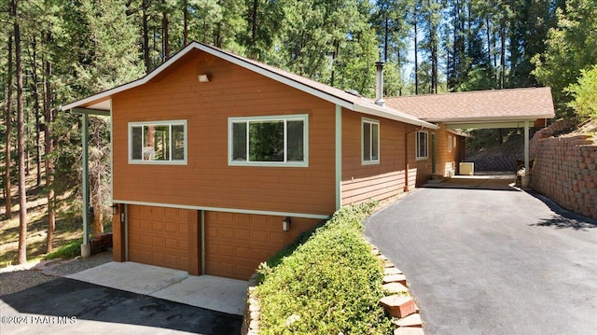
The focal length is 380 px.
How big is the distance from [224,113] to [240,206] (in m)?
2.28

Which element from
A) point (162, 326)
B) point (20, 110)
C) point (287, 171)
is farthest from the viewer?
point (20, 110)

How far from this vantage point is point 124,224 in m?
11.2

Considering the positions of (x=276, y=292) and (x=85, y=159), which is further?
(x=85, y=159)

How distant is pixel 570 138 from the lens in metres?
9.09

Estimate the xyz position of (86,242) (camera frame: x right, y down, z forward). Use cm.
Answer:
(-669, 235, 1214)

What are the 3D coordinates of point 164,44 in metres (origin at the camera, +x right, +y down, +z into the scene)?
(-6.97, -6.41, 20.05)

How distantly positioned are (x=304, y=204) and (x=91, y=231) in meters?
16.4

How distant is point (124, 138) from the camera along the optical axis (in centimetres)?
1084

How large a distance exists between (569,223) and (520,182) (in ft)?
21.8

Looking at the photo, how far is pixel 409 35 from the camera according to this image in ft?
122

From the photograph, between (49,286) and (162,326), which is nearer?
(162,326)

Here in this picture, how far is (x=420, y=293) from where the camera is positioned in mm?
4609

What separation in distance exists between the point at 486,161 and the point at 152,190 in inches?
994

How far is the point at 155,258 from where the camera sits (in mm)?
10930

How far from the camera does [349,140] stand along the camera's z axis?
843 cm

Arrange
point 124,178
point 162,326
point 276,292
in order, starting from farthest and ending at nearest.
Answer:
point 124,178
point 162,326
point 276,292

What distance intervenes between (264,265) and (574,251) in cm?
483

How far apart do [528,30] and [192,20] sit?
28.5m

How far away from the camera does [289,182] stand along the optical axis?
28.0ft

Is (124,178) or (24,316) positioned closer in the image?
(24,316)

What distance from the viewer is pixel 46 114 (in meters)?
21.9

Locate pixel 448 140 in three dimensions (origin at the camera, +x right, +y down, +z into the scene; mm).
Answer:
(7524, -1359, 19344)
